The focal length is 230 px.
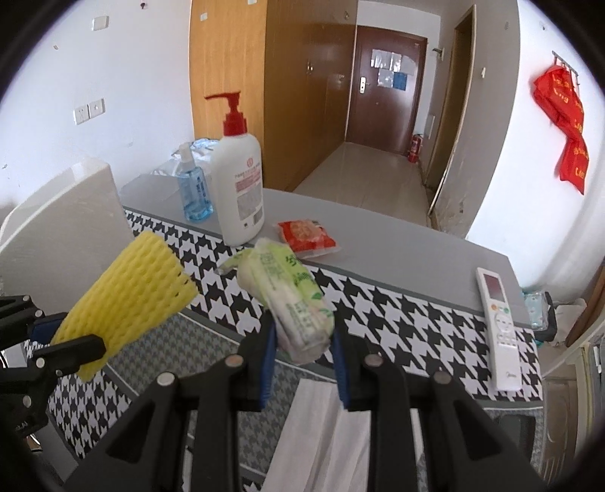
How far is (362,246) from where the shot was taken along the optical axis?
0.323m

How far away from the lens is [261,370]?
7.6 cm

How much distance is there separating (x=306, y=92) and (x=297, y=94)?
0.608 feet

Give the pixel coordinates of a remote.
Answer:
(499, 326)

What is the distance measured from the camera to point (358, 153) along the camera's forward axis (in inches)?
115.82

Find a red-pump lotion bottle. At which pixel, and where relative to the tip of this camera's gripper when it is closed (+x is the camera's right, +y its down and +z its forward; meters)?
(238, 189), offset (-0.077, -0.117, 0.130)

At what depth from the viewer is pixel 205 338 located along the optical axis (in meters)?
0.211

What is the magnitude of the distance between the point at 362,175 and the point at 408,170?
841 millimetres

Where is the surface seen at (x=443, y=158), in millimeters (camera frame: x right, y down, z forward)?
(1509, -1067, 1988)

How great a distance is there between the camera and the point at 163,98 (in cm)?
97.8

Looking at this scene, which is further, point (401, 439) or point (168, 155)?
point (168, 155)

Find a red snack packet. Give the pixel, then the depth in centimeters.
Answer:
[306, 238], 29.0 centimeters

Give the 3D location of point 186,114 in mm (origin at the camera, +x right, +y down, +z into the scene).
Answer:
(-798, -981, 1222)

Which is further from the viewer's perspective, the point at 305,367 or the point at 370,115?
the point at 370,115

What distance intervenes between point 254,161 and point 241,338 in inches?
7.96

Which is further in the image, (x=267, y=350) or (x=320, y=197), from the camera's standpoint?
(x=320, y=197)

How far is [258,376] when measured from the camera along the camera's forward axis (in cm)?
7.3

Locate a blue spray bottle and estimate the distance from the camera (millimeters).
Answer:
(195, 193), 327 millimeters

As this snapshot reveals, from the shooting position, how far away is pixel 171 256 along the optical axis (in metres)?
0.116

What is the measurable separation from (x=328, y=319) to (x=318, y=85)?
2263 mm

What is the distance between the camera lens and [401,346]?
0.212 m
